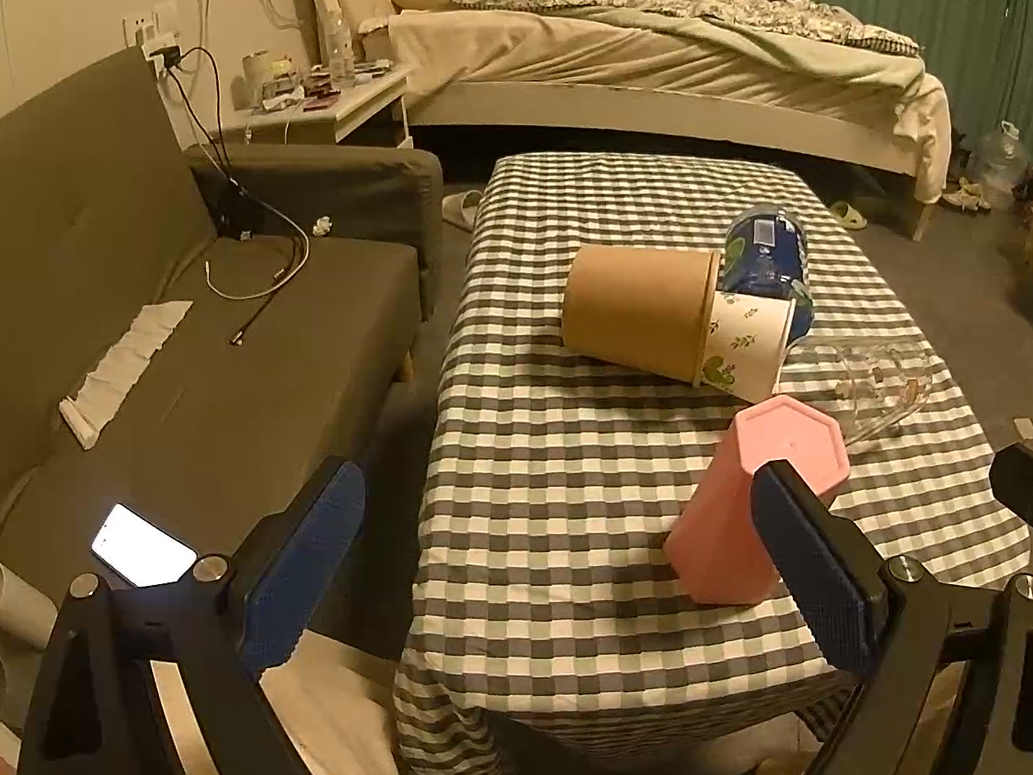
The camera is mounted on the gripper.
If you scanned the image starting at its right edge, which would you reach last, the white paper cup located at 746,329 or the phone?
The phone
If each half of the frame held a separate inventory, which half's inventory, left or right, would contain the phone?
Left
If a function returns true when its first argument is farther from the camera, does `check(the pink cup located at 714,549, the phone)` return true?
No
Say the white paper cup located at 746,329 is blown leftward. Does it drift toward the middle or the edge of the image?
The middle
Towing the brown paper cup located at 636,307 and the pink cup located at 714,549 away from the lens together, is the brown paper cup located at 636,307 the trailing one?
No
Is the horizontal gap from the pink cup located at 714,549 to the left edge bigger than half the image width?
Yes
